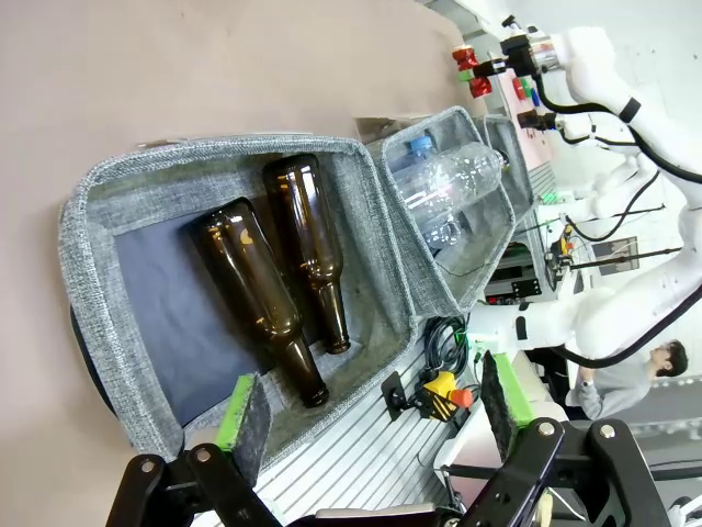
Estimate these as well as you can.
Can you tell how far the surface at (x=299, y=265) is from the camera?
36.3 centimeters

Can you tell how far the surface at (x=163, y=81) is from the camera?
30.1 centimeters

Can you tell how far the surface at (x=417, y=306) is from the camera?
44.3 centimeters

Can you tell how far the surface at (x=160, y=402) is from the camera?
26.3 centimeters

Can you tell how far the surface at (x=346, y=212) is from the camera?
40.6 centimeters

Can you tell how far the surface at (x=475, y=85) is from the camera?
81.1 centimeters

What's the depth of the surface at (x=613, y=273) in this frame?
278.3 centimeters

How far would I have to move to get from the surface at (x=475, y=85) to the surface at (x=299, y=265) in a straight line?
69.4 centimeters

